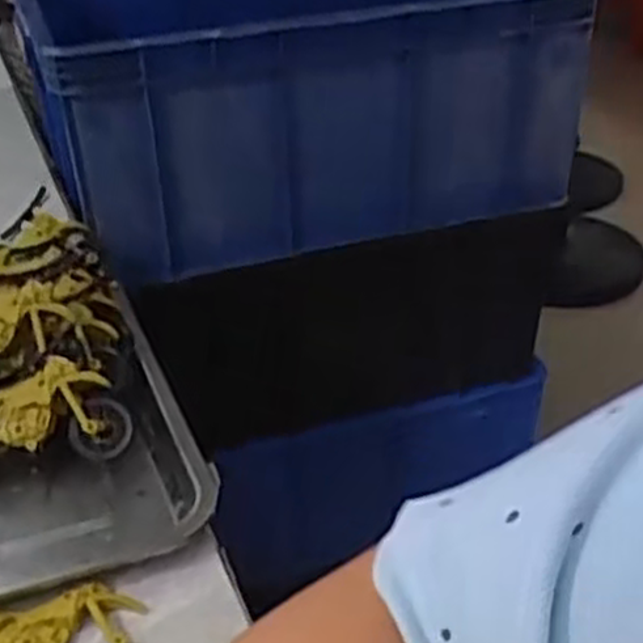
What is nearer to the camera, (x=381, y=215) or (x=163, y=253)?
(x=163, y=253)

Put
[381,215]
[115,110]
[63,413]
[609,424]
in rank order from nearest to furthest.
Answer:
[609,424] < [63,413] < [115,110] < [381,215]

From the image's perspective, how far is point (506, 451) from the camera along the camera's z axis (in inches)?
47.46

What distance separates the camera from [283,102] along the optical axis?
0.924 m

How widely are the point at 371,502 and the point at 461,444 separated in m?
0.132

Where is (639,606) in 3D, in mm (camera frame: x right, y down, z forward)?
(79, 70, 235)

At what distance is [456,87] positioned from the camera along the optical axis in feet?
3.184

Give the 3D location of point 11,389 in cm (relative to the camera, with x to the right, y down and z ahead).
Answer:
(-18.4, 4.1, 58.1)

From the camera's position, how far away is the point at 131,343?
2.133ft

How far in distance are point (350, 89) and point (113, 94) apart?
0.722 feet

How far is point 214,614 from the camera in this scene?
18.94 inches

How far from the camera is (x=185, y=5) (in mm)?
1252

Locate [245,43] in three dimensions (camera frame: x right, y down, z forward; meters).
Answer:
(-0.064, -0.234, 0.853)

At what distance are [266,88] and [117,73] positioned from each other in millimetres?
135

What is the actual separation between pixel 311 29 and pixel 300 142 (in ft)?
0.474

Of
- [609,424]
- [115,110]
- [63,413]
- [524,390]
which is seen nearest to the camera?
[609,424]

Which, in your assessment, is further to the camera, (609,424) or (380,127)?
(380,127)

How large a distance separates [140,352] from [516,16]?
1.713 feet

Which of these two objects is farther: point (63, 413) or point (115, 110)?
point (115, 110)

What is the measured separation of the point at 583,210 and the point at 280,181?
1.832 m

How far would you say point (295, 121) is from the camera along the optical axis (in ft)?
3.118

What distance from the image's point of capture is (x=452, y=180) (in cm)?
106.1

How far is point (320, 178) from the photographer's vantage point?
1020 mm
